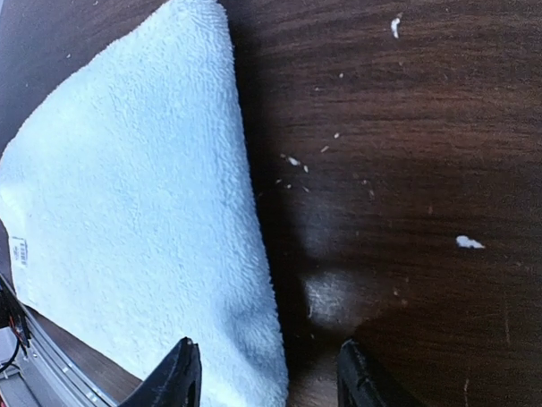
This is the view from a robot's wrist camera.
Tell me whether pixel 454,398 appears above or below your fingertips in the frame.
Below
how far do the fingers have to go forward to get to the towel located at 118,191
6.0 cm
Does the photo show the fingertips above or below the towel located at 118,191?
Below
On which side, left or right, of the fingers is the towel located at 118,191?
Left
